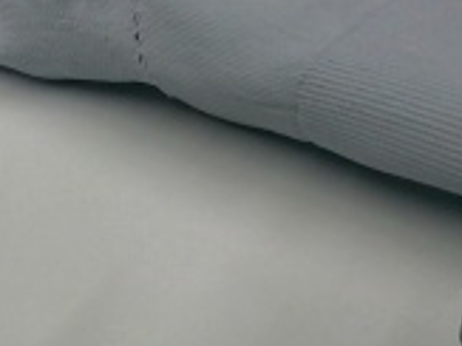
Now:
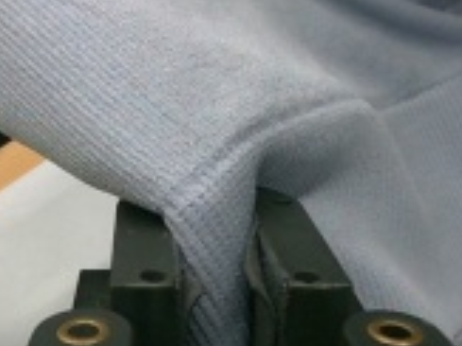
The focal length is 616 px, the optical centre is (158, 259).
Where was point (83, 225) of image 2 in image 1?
out of view
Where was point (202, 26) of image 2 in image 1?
out of view
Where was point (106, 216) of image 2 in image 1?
out of view
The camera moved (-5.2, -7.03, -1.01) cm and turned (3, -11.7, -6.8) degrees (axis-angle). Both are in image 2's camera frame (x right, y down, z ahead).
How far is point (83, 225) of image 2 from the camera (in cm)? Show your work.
In image 1: out of view, so can't triangulate
Depth by eye ≈ 35.0 cm
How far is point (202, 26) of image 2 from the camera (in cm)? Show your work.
In image 1: out of view, so can't triangulate
Depth by eye ≈ 11.0 cm
